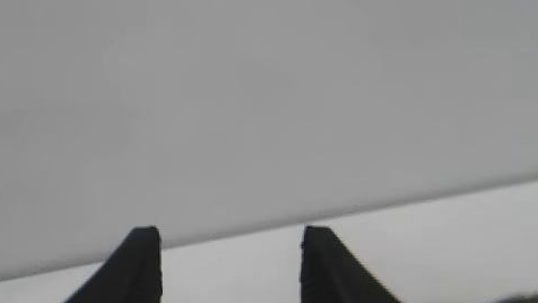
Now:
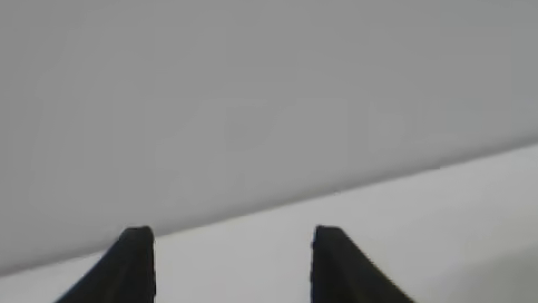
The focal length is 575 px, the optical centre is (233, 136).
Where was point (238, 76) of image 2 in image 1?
[211, 118]
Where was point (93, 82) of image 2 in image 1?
[74, 124]
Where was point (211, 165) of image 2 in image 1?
[179, 188]
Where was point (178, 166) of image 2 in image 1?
[149, 190]
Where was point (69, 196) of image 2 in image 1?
[47, 214]
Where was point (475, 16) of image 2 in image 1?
[435, 73]
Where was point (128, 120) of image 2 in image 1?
[105, 155]
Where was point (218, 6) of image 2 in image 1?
[197, 61]
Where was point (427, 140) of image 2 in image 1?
[379, 172]
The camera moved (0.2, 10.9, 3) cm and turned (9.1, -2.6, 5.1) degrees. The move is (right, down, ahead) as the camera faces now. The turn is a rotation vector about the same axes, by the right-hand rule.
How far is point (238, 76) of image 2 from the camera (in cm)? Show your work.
Match in image 1: (211, 118)
Lens distortion: small
Corrected for the turn = (211, 118) rotated by (-9.1, 2.6, -5.1) degrees = (240, 210)
Shift in y = 210 − 76 = 134 px
Pixels from centre = 210 − 136 = 74 px
Depth = (focal length × move down − pixels from centre × move ahead) ÷ shift = (575 × 10.9 − 74 × 3) ÷ 134 = (6267.5 − 222) ÷ 134 = 6045.5 ÷ 134 = 45.1 cm
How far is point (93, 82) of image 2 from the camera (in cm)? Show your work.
Match in image 1: (74, 124)
Lens distortion: small
Corrected for the turn = (74, 124) rotated by (-9.1, 2.6, -5.1) degrees = (104, 228)
Shift in y = 228 − 82 = 146 px
Pixels from centre = 228 − 136 = 92 px
Depth = (focal length × move down − pixels from centre × move ahead) ÷ shift = (575 × 10.9 − 92 × 3) ÷ 146 = (6267.5 − 276) ÷ 146 = 5991.5 ÷ 146 = 41.0 cm
